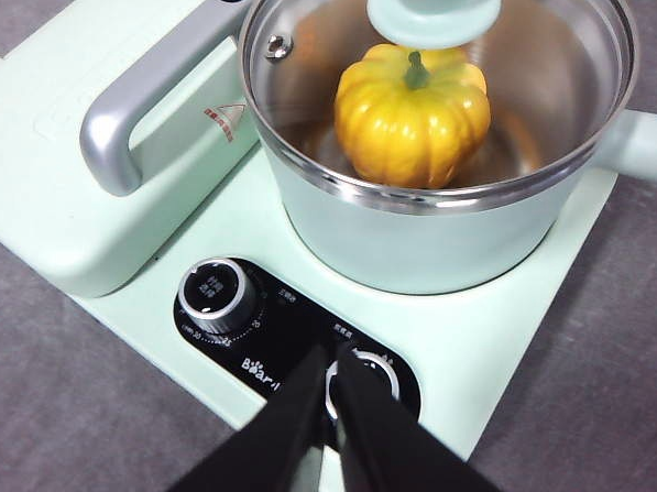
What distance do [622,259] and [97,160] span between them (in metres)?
0.303

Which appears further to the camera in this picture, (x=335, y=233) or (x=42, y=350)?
(x=42, y=350)

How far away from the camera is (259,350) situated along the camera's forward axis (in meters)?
0.241

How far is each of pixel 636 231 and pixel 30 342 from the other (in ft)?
1.280

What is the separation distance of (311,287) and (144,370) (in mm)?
124

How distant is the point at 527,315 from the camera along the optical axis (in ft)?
0.783

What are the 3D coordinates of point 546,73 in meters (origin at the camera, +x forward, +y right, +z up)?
(0.236, 0.103, 0.082)

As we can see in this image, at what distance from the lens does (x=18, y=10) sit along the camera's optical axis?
48.9 cm

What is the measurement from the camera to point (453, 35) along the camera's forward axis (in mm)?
180

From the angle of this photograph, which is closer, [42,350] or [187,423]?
[187,423]

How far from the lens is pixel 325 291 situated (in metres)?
0.254

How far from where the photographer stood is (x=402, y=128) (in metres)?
0.236

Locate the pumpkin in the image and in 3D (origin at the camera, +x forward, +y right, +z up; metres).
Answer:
(411, 112), at (0.237, 0.039, 0.064)

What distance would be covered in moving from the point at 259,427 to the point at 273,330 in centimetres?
16.3

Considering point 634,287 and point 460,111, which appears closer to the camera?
point 460,111

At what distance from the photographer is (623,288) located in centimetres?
29.8

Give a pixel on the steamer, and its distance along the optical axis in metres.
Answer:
(419, 240), 0.197 metres

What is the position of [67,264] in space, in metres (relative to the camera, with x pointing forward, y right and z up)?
(0.243, -0.127, -0.009)

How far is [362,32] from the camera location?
0.264 m
